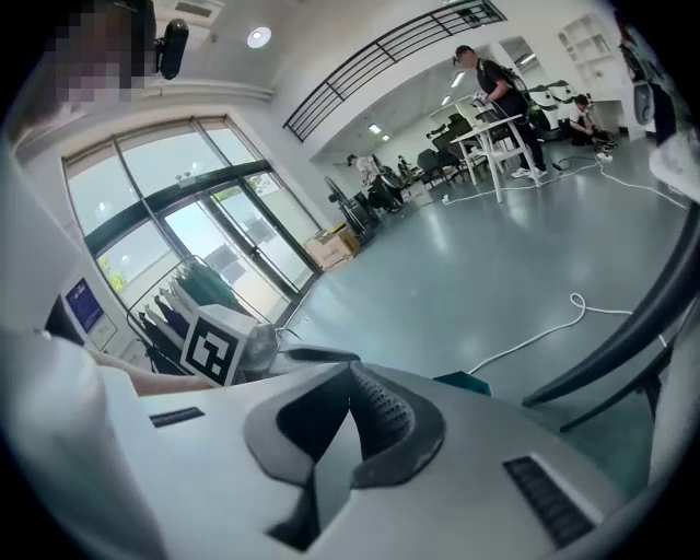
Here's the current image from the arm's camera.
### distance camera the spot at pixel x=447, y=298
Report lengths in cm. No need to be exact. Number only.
96

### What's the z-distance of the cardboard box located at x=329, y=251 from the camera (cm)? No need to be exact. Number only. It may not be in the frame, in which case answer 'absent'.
287

